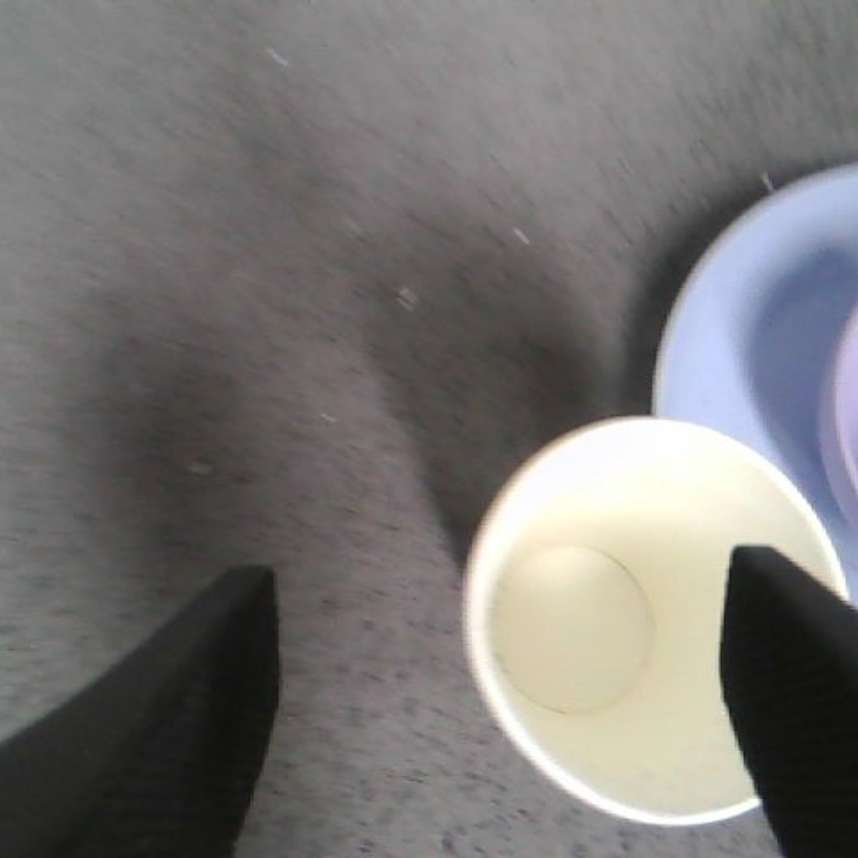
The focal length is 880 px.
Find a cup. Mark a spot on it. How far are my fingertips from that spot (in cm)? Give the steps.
Where the fingertips would meet: pixel (499, 614), depth ~ 12.0 cm
Cup: pixel (655, 617), depth ~ 31.5 cm
Ahead = object depth - fingertip depth = 31.5 - 12.0 = 19.5 cm
Right of the fingertips ~ 5.6 cm
Down from the fingertips ~ 4.9 cm
Straight-line distance = sqrt(ahead**2 + right**2 + down**2) = sqrt(19.5**2 + 5.6**2 + 4.9**2) = 20.9 cm
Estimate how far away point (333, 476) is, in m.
0.327
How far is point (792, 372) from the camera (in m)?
0.351
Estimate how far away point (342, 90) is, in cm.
37.5
